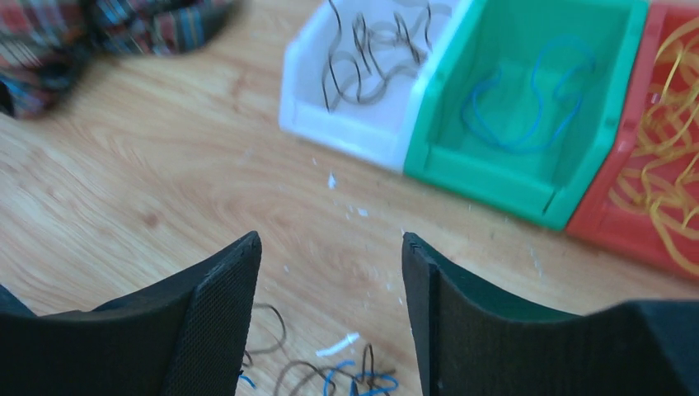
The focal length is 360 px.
**Does aligning the hand with the white bin at <365, 129> involve moving right? (yes/no)**
yes

**Left or right of the claw is the plaid cloth at <54, 30>?**
left

